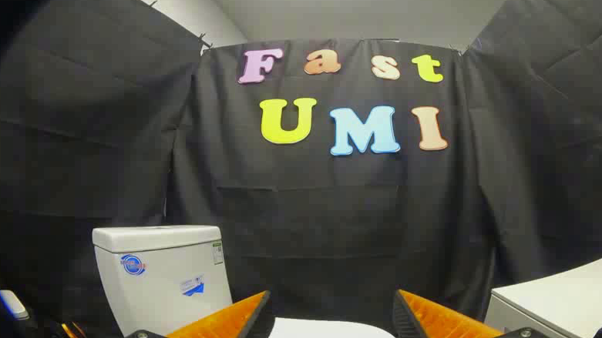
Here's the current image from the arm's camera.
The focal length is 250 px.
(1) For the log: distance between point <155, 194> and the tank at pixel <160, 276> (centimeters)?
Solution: 99
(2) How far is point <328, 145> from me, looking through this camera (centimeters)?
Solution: 131
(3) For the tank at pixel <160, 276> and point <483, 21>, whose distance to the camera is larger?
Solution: point <483, 21>
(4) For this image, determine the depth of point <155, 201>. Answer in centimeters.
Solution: 121
